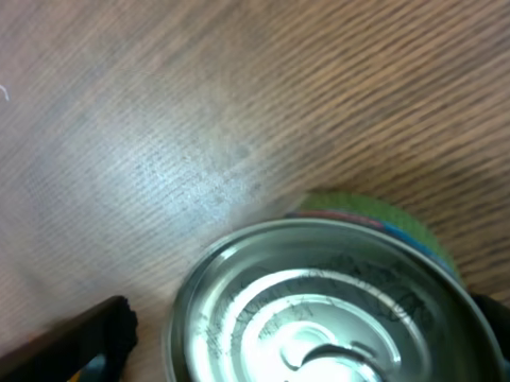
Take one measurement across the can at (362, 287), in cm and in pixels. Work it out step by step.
Physical size ~ 6.3 cm
Opposite edges: (182, 287), (462, 287)
Apparent size = 462 - 182 = 280 px
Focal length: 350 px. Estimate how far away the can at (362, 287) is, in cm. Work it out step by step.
Distance from the camera = focal length * physical size / apparent size = 350 * 6.3 / 280 = 7.9 cm
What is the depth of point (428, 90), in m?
0.089
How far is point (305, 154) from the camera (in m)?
0.100
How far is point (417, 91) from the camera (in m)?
0.090
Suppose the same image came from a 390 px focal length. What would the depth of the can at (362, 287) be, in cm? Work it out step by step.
Distance from the camera = focal length * physical size / apparent size = 390 * 6.3 / 280 = 8.8 cm
